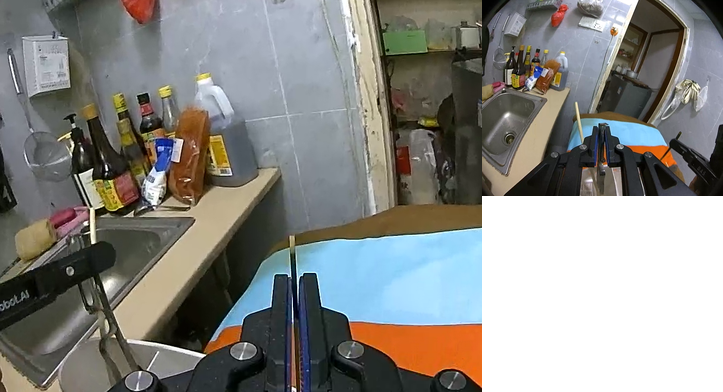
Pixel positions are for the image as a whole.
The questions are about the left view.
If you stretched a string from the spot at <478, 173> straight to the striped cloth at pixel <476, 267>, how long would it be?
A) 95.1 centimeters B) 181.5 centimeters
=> A
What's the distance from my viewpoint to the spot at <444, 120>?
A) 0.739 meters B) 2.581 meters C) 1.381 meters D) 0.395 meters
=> C
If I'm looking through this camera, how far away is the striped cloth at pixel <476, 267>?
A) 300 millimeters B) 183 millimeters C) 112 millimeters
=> A
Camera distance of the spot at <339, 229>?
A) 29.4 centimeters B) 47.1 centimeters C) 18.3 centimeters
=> B
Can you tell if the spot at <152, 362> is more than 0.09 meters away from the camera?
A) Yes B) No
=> A
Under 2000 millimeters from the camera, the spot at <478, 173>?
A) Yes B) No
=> A
